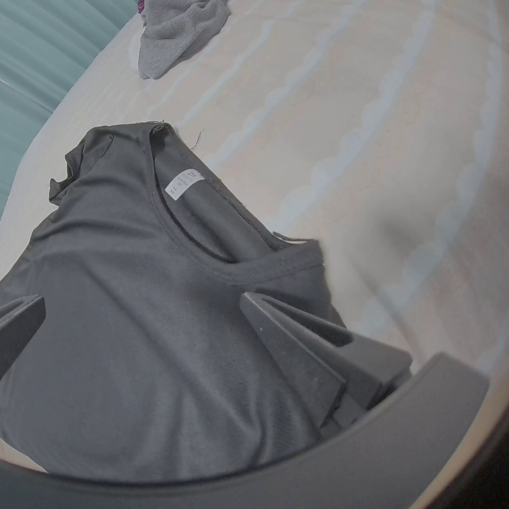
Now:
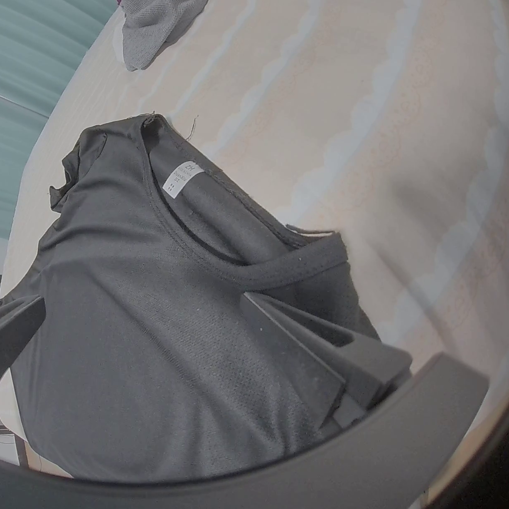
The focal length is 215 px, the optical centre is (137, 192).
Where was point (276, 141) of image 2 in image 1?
[271, 159]
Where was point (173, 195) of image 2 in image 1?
[175, 197]
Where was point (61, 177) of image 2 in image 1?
[62, 171]
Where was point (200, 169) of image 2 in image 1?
[202, 177]
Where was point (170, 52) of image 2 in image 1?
[184, 67]
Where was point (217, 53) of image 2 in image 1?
[228, 74]
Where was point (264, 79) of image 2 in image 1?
[267, 104]
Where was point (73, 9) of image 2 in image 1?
[91, 10]
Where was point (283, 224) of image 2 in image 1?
[270, 231]
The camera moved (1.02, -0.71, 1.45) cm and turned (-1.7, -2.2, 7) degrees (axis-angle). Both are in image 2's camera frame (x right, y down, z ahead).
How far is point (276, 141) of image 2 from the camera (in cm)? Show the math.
Match in image 1: (271, 159)
Lens distortion: too large to triangulate
Estimated depth ~ 12.2 cm
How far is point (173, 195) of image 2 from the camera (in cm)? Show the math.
Match in image 1: (175, 197)
Lens distortion: small
Corrected for the turn = (175, 197) rotated by (1.7, 2.2, -7) degrees = (183, 185)
Disparity in x = 183 - 173 = 10 px
Pixels from centre = 183 - 137 = 46 px
Depth = (focal length * move right - pixels from centre * move ahead) / disparity = (215 * 1.02 - 46 * 1.45) / 10 = (219.3 - 66.7) / 10 = 152.6 / 10 = 15.3 cm
